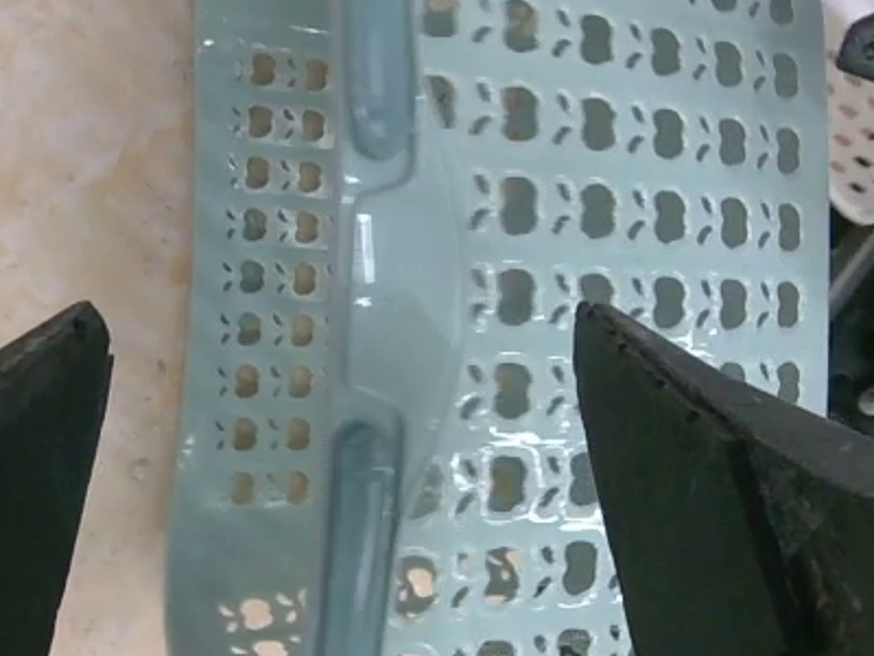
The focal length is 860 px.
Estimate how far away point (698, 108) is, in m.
0.226
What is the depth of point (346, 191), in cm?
14.7
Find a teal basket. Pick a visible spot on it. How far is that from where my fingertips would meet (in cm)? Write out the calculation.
Where the fingertips would meet: pixel (344, 328), depth ≈ 14.9 cm
Teal basket: pixel (505, 95), depth ≈ 20.3 cm
Forward = object depth − fingertip depth = 20.3 − 14.9 = 5.4 cm
Right of the fingertips ≈ 3.9 cm
Down from the fingertips ≈ -4.8 cm
Total distance = √(forward² + right² + down²) = √(5.4² + 3.9² + (-4.8)²) = 8.2 cm
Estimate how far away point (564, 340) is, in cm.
20.7
